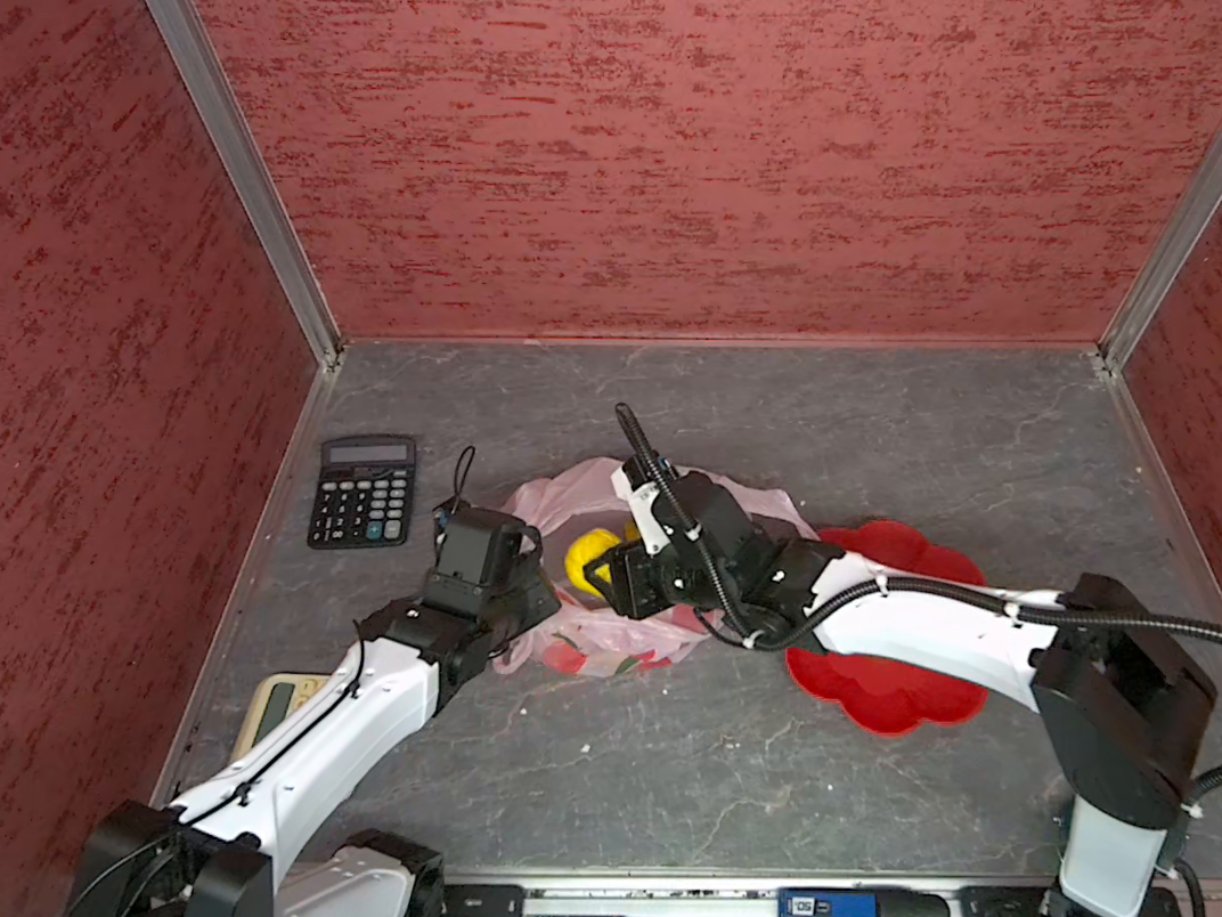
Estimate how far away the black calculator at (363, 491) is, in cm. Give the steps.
True size ≈ 12.9 cm
Edges: (312, 491), (414, 491)
Size in pixels = 414 - 312 = 102 px
Focal length ≈ 830 px
Distance = focal length × true size / size in pixels = 830 × 12.9 / 102 = 105.0 cm
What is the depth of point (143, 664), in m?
0.85
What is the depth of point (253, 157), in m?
1.02
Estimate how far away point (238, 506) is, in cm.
104.3
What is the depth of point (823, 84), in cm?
94.5
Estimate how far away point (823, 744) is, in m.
0.87
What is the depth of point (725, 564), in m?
0.66
